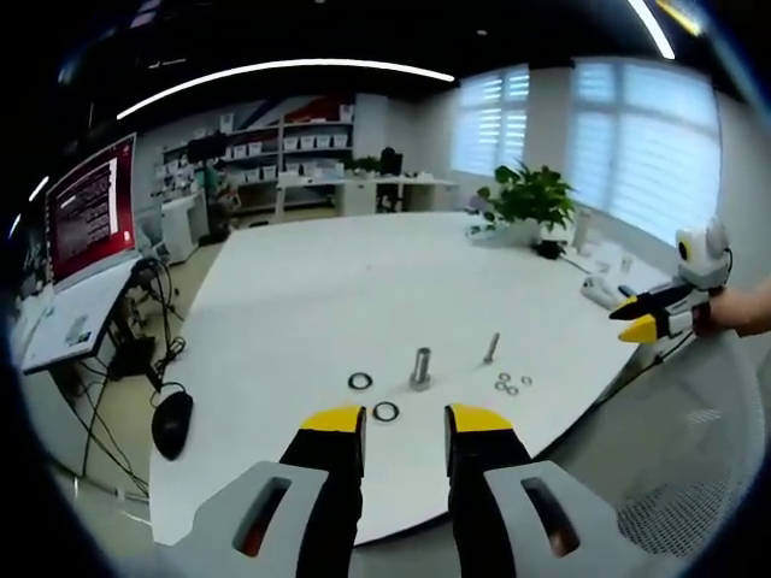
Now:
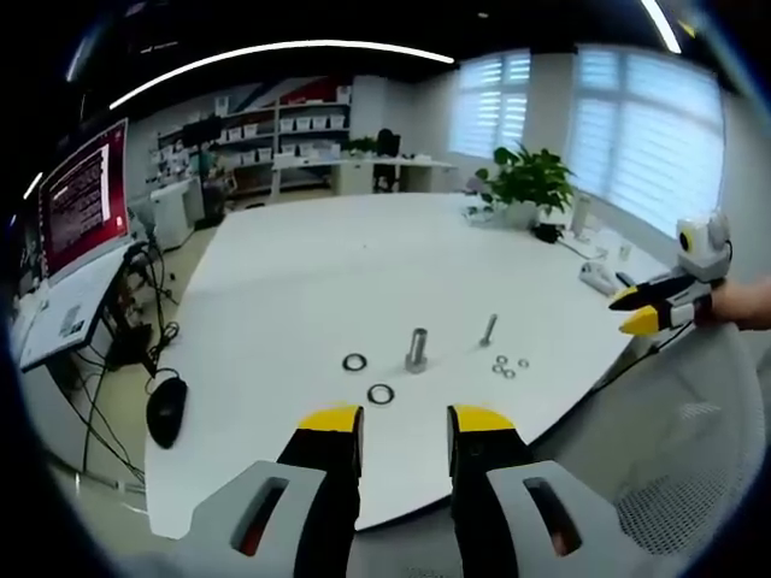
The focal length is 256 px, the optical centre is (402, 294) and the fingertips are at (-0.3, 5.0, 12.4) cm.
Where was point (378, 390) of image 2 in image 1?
[383, 408]
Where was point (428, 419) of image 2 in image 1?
[431, 435]
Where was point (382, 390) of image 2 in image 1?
[387, 408]
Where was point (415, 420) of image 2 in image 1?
[418, 437]
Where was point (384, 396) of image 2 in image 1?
[389, 413]
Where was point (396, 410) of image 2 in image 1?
[401, 426]
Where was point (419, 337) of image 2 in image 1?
[423, 356]
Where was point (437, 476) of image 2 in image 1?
[437, 491]
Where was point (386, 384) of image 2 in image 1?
[390, 402]
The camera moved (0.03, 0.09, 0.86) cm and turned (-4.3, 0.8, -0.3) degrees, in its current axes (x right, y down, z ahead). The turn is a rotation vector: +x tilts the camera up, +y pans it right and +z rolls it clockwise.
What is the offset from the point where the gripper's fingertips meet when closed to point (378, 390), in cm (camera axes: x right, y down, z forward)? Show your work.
Match in image 1: (383, 408)
Lens distortion: small
Corrected for the turn = (383, 408) rotated by (4.3, -0.8, 0.3) degrees = (379, 386)
Disparity in y = 386 - 390 = -4 px, too small to triangulate
Depth ≈ 32.4 cm
Right of the camera ≈ -3.1 cm
Down from the camera ≈ 12.8 cm
Offset = (right, down, depth) - fingertips = (-3.1, 12.8, 32.4) - (-0.3, 5.0, 12.4) = (-2.8, 7.8, 20.0) cm
Would closing now pinch that exact spot? no
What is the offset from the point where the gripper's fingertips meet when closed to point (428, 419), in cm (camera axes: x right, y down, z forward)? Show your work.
Match in image 1: (431, 435)
Lens distortion: too large to triangulate
Depth ≈ 29.2 cm
Right of the camera ≈ 3.3 cm
Down from the camera ≈ 15.6 cm
Offset = (right, down, depth) - fingertips = (3.3, 15.6, 29.2) - (-0.3, 5.0, 12.4) = (3.6, 10.6, 16.8) cm
Would closing now pinch that exact spot? no
